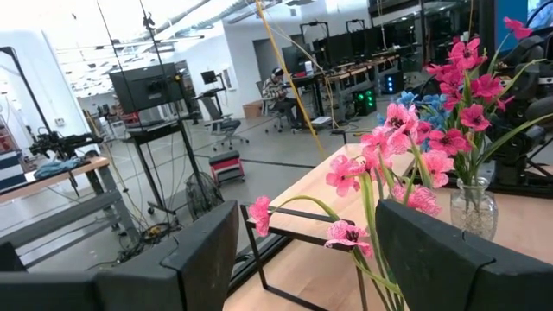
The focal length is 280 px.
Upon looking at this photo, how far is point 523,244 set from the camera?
482mm

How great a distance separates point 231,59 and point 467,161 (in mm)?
5534

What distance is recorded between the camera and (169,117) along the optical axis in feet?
9.13

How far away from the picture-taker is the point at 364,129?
3947 millimetres

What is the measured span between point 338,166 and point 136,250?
251.6cm

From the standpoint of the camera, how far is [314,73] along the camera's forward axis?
13.863 feet

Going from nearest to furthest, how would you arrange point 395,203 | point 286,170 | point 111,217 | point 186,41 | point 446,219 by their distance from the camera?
point 395,203 < point 446,219 < point 111,217 < point 286,170 < point 186,41

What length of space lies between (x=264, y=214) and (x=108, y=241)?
9.531 ft

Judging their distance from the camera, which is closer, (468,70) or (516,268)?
(516,268)

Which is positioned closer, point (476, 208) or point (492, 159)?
point (476, 208)

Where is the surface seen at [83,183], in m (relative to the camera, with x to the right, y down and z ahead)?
(-1.735, 0.227, 2.460)

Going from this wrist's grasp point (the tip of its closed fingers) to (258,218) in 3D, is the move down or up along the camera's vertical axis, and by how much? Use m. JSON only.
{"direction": "down", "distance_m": 0.036}

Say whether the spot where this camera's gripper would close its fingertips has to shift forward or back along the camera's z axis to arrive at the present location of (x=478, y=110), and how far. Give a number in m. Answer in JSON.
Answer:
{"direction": "forward", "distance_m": 0.216}

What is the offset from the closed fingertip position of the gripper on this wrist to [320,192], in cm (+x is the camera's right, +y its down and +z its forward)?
(6.8, 4.4, 40.8)

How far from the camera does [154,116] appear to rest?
105.92 inches

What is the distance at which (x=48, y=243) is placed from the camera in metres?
2.31

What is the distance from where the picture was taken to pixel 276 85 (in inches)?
182.43

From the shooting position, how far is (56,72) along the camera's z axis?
391.0 cm

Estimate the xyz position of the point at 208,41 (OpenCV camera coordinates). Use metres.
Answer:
(-1.370, -2.291, 5.448)

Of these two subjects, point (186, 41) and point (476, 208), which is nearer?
point (476, 208)

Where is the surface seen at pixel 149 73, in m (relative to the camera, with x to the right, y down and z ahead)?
(-1.115, -0.730, 2.407)

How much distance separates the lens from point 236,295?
0.53m

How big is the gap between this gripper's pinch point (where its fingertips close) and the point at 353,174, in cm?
17.2

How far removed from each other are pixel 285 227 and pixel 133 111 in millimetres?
2353

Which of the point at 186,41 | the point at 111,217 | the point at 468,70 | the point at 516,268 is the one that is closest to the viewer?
the point at 516,268

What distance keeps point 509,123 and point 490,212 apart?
23.4 centimetres

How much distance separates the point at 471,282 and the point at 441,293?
1.2cm
